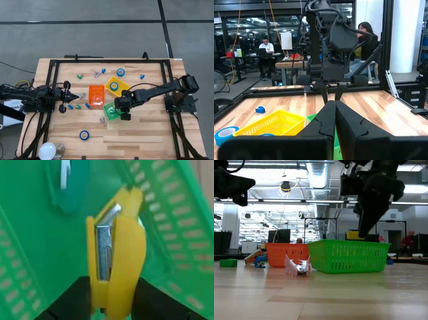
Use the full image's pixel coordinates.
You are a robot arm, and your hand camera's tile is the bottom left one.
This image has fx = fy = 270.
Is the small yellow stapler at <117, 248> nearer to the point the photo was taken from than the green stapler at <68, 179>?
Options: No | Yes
Yes

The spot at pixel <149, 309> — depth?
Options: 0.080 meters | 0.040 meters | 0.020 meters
0.080 meters

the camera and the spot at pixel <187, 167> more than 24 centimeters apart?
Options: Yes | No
No

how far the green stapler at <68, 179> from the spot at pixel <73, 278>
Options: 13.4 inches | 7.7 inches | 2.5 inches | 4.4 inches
2.5 inches

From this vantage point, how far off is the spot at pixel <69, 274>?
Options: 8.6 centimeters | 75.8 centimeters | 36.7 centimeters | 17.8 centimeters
17.8 centimeters

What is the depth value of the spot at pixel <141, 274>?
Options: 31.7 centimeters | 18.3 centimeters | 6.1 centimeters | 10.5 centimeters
18.3 centimeters

